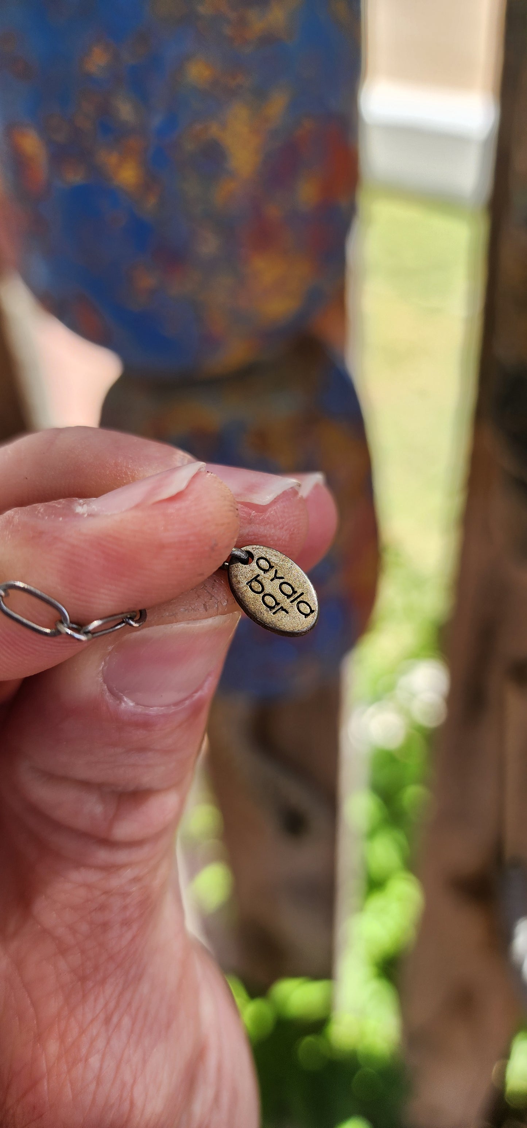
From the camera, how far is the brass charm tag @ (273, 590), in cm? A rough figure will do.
13
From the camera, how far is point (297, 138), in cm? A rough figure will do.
13
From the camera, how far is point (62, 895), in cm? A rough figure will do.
13
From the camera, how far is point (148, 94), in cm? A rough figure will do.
13
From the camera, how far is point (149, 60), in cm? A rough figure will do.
12
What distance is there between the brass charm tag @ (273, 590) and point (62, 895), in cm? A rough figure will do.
4
